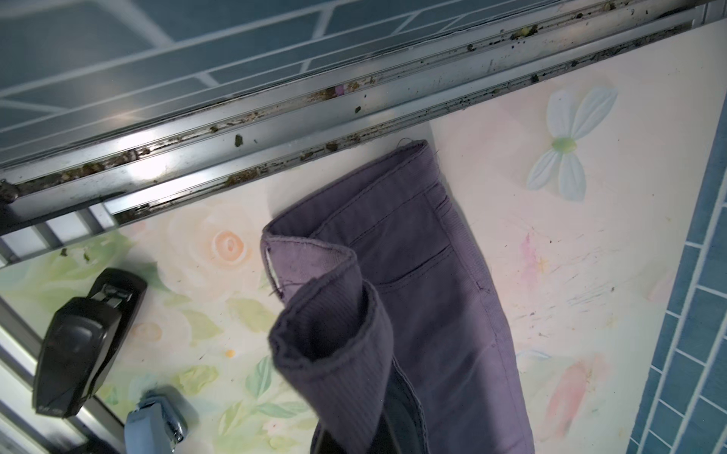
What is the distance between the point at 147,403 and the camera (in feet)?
0.745

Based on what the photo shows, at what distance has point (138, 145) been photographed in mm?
199

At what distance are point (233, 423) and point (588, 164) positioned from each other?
0.466m

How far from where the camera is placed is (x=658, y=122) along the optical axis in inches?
11.35

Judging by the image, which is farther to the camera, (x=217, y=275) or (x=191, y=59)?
(x=217, y=275)

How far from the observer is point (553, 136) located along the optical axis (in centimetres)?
25.7

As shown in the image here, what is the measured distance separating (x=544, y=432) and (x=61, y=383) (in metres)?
0.671

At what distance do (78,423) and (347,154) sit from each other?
0.319 meters

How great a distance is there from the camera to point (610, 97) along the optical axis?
10.24 inches

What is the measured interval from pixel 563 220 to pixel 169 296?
41.3cm

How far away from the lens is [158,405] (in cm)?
22.3

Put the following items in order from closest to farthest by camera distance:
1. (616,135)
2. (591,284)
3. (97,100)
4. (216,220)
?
(97,100) < (216,220) < (616,135) < (591,284)

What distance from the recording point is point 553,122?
0.252 metres

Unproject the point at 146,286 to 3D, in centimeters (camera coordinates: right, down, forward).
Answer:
(-16.3, 3.0, 19.9)

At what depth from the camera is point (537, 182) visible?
0.272m

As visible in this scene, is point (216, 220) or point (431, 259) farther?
point (431, 259)

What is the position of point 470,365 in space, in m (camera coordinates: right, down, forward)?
(0.153, 0.150, 0.338)

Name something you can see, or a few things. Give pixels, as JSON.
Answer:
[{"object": "waistband", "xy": [334, 326]}]
